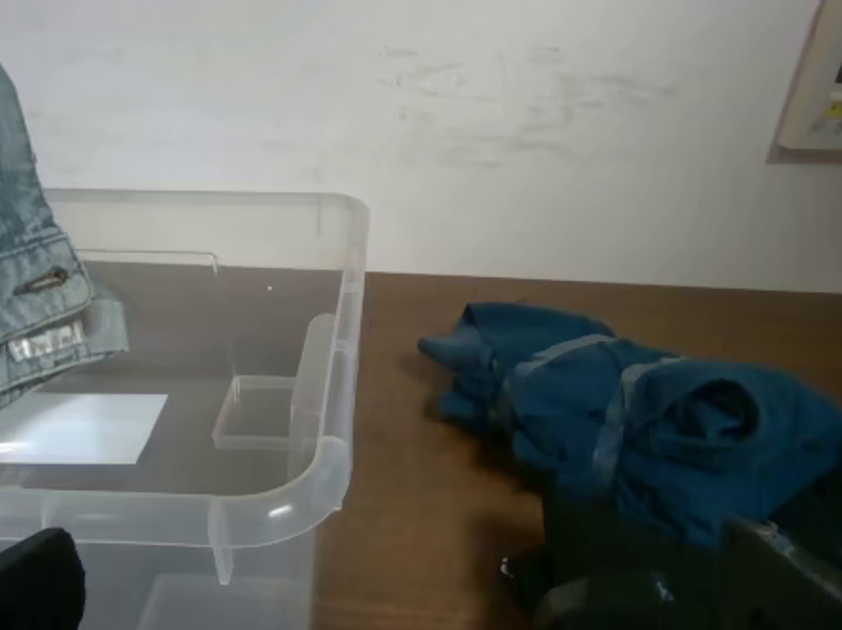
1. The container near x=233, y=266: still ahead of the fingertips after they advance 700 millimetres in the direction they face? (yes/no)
no
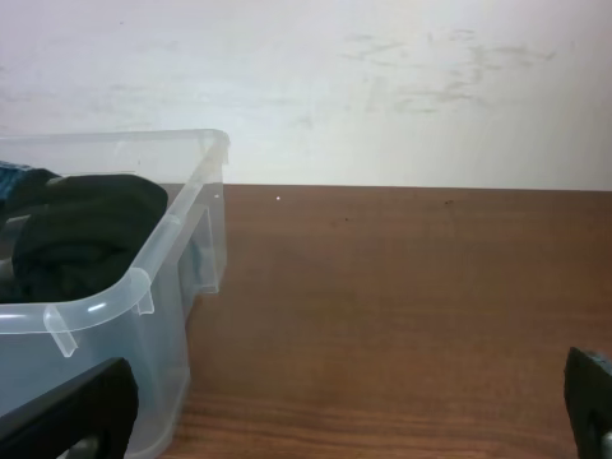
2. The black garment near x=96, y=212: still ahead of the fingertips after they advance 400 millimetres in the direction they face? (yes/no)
no
